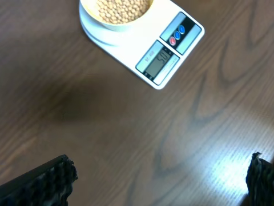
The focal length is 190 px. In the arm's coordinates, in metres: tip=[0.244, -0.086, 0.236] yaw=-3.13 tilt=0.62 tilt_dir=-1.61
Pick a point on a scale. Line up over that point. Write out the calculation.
Scale: pixel (161, 57)
Where the gripper would land: (157, 143)
Error right in the image ≈ 0.005 m
Error up in the image ≈ 0.156 m
Image right, in the arm's axes = (cos(yaw), sin(yaw)) = (cos(-3.13), sin(-3.13)) = (-1.000, -0.012)
Image up, in the arm's axes = (-sin(yaw), cos(yaw)) = (0.012, -1.000)
Move = error right × image right + error up × image up = 0.005 × (-1.000, -0.012) + 0.156 × (0.012, -1.000) = (-0.003, -0.156) m
Goal = tip + move = (0.244, -0.086) + (-0.003, -0.156) = (0.241, -0.242) m
Distance to move = √((-0.003)² + (-0.156)²) = 0.156 m
Lined up before moving (within 0.02 m)? 0.156 ≥ 0.02, so no
